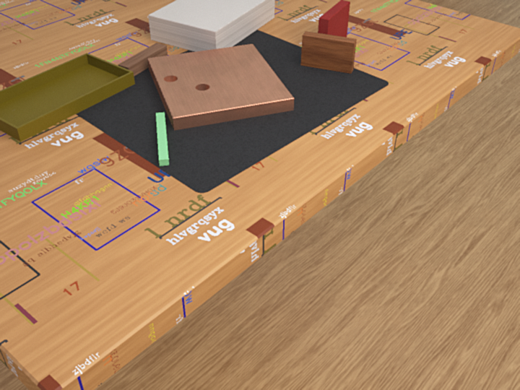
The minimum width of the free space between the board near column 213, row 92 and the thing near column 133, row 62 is 0.4 cm.
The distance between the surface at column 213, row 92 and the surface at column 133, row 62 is 13.5 cm.
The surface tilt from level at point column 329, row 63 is 90°.
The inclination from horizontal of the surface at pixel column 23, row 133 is 90°.
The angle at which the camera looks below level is 38°.
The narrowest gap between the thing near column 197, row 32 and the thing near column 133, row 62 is 2.9 cm.
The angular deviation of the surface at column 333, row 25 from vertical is 0°.
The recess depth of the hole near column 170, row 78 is 0.8 cm.
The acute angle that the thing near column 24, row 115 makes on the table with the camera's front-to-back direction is 37°.
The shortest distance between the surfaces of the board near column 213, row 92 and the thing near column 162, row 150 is 0.4 cm.
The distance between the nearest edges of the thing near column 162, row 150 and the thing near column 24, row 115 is 8.3 cm.
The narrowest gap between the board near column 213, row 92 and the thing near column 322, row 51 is 5.1 cm.
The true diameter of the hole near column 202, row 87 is 1.8 cm.
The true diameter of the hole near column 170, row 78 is 1.7 cm.
